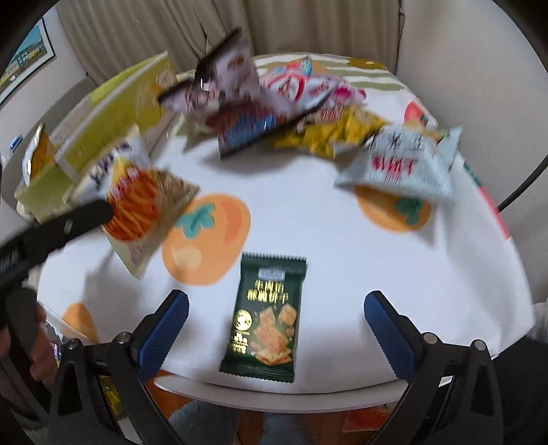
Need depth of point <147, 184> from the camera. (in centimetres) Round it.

17 centimetres

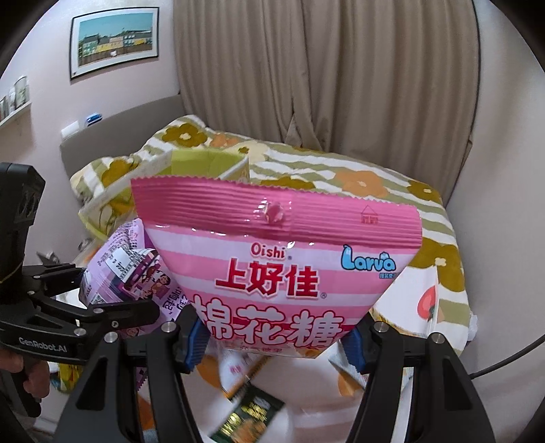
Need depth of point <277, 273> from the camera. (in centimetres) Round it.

7 centimetres

